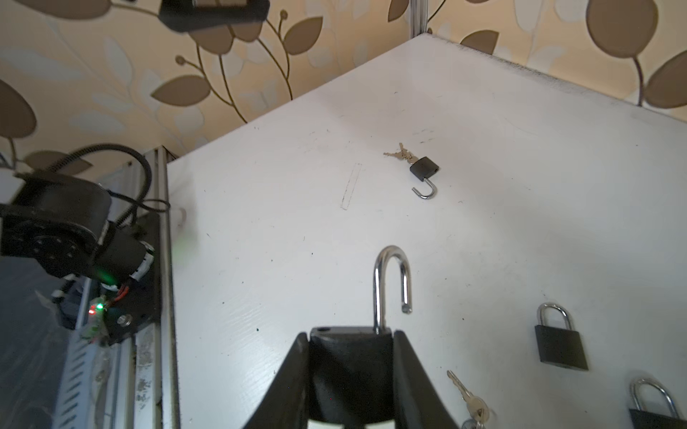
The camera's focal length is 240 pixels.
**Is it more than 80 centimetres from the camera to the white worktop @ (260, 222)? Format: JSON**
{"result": false}

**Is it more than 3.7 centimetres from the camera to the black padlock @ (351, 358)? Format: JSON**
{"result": true}

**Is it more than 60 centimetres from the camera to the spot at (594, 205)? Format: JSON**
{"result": false}

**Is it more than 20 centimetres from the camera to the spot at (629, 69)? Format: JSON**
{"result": true}

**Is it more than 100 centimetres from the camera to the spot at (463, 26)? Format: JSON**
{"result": false}

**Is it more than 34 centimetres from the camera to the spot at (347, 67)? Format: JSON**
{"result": true}

